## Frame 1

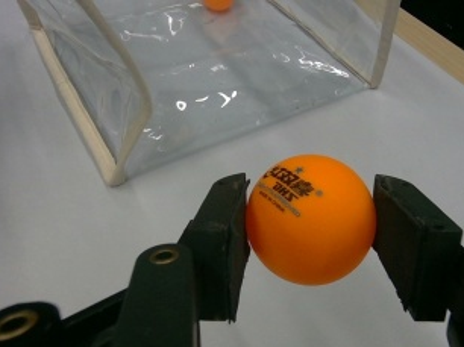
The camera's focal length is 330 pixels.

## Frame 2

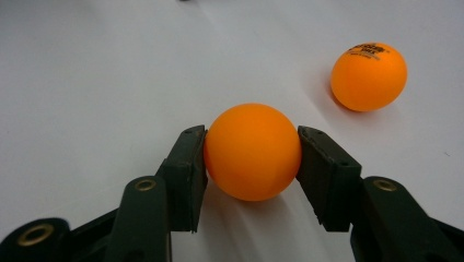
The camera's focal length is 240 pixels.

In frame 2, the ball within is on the right.
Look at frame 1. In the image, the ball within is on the right.
